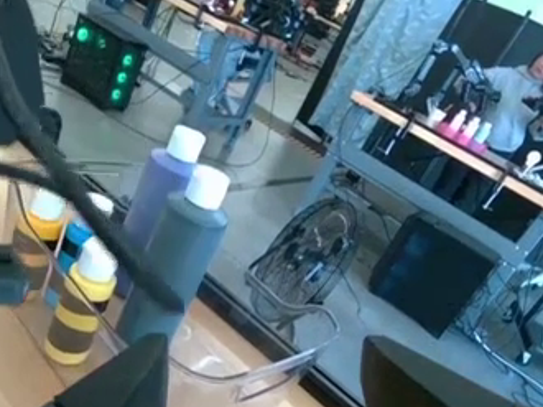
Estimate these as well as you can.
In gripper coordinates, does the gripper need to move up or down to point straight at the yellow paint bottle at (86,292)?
Down
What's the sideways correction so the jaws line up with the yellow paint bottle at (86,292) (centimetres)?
Left 10.5 cm
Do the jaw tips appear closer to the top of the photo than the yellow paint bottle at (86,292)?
No
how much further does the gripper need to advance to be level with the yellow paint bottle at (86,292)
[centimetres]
Approximately 24.6 cm
